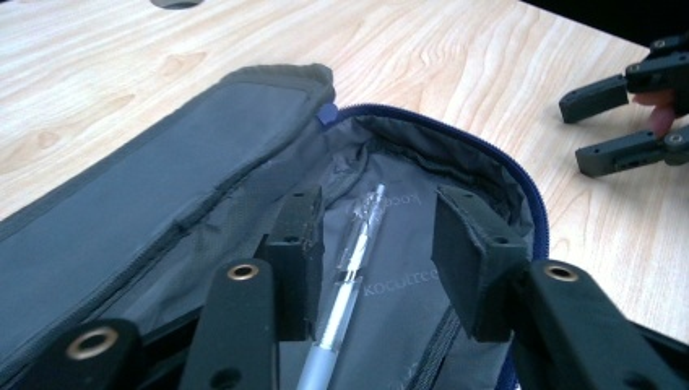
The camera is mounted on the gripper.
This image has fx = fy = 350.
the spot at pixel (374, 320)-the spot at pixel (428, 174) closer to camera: the spot at pixel (374, 320)
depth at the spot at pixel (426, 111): 10 in
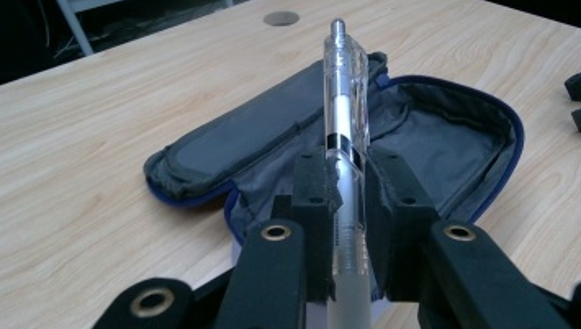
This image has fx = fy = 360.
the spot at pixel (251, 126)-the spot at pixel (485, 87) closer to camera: the spot at pixel (251, 126)
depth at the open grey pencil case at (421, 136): 11 in
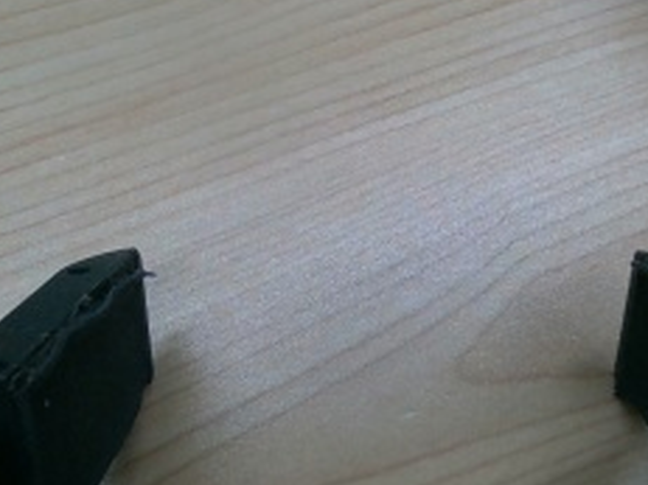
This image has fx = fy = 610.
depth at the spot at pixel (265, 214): 5 in
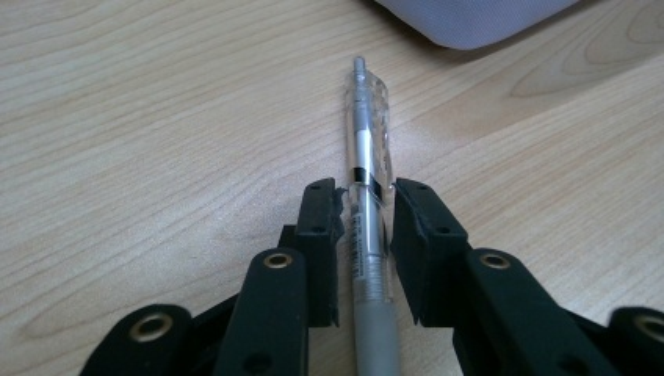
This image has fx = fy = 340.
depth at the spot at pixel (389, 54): 6 in
